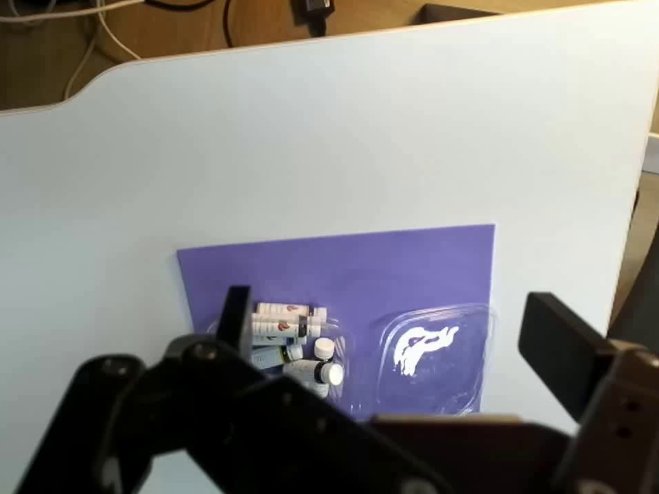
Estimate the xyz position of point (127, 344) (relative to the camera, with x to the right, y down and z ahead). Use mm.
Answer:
(-234, 112, 567)

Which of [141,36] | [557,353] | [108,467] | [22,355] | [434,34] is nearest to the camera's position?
[108,467]

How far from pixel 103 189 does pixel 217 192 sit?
0.112m

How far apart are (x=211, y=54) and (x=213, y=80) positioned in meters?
0.022

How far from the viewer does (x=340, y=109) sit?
1.505ft

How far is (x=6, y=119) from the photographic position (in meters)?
0.448

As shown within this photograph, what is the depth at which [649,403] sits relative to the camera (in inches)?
3.80

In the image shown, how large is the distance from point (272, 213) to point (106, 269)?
191 millimetres

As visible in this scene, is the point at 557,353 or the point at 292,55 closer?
the point at 557,353

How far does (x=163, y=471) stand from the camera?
66.6 centimetres

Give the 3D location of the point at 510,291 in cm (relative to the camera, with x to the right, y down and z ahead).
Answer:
(19.4, 4.9, 55.9)

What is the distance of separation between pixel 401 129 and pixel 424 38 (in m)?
0.079

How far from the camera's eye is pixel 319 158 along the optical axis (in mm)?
479

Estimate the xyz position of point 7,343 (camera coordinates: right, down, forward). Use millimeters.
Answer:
(-372, 112, 559)

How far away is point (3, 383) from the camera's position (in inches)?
23.02

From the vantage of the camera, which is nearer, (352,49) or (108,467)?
(108,467)

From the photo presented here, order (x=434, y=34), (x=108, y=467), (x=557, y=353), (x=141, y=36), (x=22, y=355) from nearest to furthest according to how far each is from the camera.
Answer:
(x=108, y=467), (x=557, y=353), (x=434, y=34), (x=22, y=355), (x=141, y=36)

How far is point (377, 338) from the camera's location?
0.578 meters

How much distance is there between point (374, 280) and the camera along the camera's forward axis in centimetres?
54.3

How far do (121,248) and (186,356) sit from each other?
17.33 inches

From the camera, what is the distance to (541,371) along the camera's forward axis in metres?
0.154

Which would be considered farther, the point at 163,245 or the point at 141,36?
the point at 141,36

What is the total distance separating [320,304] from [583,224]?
0.280 m
